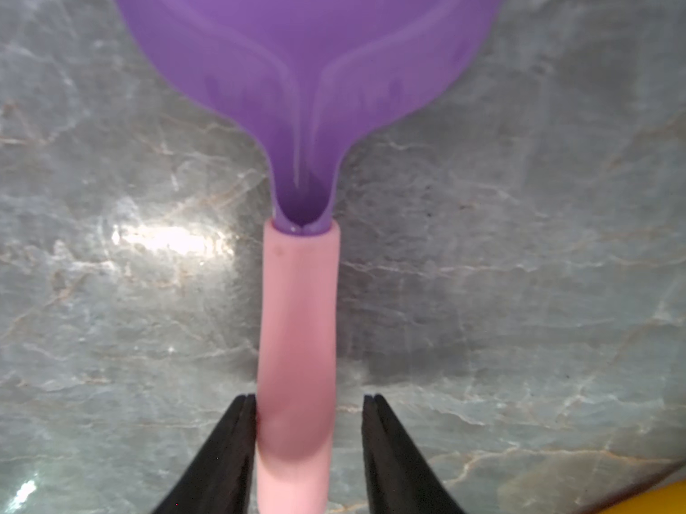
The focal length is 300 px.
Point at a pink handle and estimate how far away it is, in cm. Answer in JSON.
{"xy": [305, 455], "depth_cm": 8.4}
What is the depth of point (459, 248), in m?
0.082
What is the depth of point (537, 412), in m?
0.109
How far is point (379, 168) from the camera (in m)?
0.073
